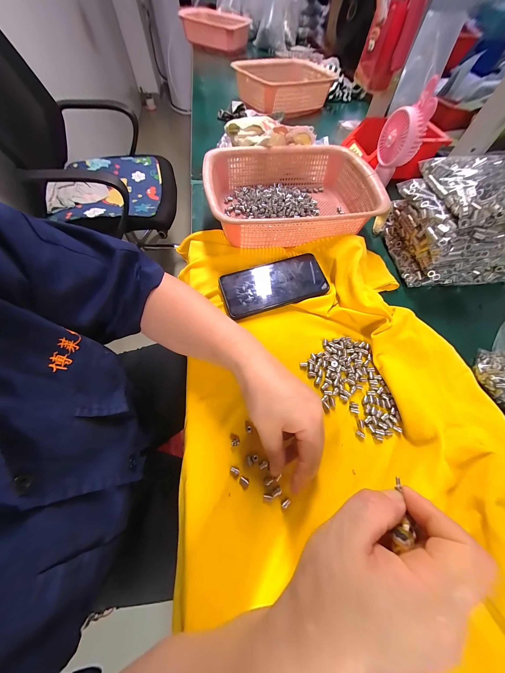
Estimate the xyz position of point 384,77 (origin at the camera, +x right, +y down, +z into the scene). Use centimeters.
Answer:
(26.4, -51.7, 42.6)

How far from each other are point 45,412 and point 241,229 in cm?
31.5

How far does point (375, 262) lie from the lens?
372 millimetres

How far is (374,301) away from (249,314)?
17.9 centimetres

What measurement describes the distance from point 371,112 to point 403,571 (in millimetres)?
785

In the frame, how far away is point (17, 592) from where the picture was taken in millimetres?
130

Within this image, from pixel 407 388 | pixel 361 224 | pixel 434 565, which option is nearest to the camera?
pixel 434 565

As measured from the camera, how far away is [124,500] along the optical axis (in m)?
0.227

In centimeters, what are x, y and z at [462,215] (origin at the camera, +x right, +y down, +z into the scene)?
(26.6, -15.3, 26.9)

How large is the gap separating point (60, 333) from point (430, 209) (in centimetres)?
46.5

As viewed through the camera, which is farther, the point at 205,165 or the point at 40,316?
the point at 205,165

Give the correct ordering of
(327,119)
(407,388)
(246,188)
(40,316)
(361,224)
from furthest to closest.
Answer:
1. (327,119)
2. (246,188)
3. (361,224)
4. (407,388)
5. (40,316)

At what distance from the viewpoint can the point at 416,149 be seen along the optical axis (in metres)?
0.359

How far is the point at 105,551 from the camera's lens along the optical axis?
0.191m

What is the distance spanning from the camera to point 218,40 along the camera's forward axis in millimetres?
903

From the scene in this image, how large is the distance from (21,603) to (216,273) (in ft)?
1.181

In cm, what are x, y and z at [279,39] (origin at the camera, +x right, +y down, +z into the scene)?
(12.4, -135.2, 97.1)

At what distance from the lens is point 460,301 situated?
0.411 metres

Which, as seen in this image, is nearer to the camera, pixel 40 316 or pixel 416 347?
pixel 40 316

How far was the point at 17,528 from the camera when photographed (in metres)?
0.144

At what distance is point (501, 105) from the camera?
10.90 inches

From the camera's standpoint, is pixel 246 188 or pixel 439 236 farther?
pixel 246 188

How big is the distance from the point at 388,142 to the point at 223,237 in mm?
329
